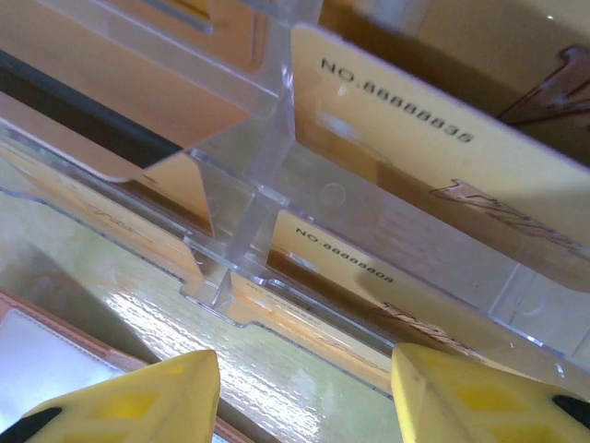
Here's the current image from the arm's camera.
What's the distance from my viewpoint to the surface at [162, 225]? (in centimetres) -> About 10.3 centimetres.
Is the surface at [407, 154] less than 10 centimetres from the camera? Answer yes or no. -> yes
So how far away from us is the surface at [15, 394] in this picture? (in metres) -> It's about 0.157 metres away.
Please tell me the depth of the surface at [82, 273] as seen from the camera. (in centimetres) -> Looks like 16.2 centimetres.
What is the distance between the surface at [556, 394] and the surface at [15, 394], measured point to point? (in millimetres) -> I'd say 199 millimetres.
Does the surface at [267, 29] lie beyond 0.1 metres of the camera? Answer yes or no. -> no
